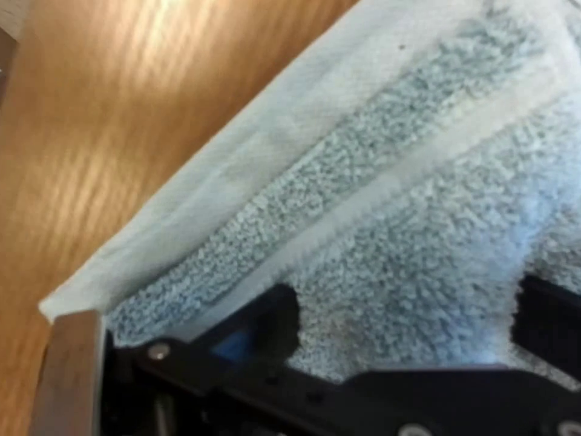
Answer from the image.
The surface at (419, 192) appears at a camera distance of 12.6 cm.
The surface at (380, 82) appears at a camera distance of 12.1 cm.
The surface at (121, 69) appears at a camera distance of 12.9 cm.
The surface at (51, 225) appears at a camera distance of 14.2 cm.
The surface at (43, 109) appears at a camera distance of 13.2 cm.
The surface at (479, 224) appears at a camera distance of 12.4 cm.
